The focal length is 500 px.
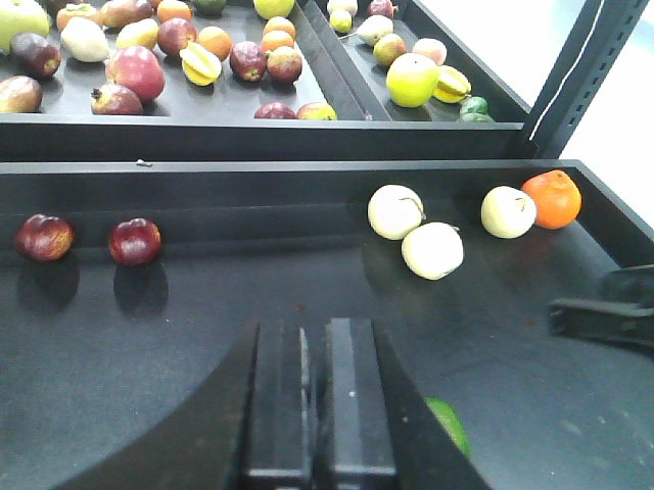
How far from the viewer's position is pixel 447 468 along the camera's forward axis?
7.0cm

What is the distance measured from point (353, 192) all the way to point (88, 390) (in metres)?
0.48

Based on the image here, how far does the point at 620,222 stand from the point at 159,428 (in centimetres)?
92.1

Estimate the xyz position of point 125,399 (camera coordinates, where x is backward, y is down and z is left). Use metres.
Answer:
(-0.532, 0.186, 0.199)

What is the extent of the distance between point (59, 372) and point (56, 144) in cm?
37.2

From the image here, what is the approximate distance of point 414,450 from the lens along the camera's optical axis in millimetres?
75

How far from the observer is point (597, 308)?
12.12 inches

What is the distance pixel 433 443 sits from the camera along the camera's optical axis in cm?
7.6

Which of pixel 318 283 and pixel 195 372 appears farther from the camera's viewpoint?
pixel 318 283

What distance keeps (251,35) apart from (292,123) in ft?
1.75

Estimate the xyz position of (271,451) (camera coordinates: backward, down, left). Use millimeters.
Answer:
(-77, 35, 7)

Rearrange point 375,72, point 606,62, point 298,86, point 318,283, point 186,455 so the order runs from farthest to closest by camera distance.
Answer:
point 375,72, point 298,86, point 606,62, point 318,283, point 186,455

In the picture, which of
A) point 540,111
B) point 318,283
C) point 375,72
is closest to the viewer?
point 318,283

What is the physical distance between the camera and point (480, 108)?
106.6 centimetres

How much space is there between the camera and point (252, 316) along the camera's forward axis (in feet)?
2.10

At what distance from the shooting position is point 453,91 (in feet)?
3.70

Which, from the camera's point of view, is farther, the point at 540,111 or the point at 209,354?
the point at 540,111

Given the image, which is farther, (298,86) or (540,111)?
(298,86)

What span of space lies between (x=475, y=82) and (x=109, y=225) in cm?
88.0

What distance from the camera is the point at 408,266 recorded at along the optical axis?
75.4 cm

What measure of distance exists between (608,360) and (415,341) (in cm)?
26.6

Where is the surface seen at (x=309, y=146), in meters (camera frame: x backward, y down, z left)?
(-0.881, -0.133, 0.011)

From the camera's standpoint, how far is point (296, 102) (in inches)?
41.78
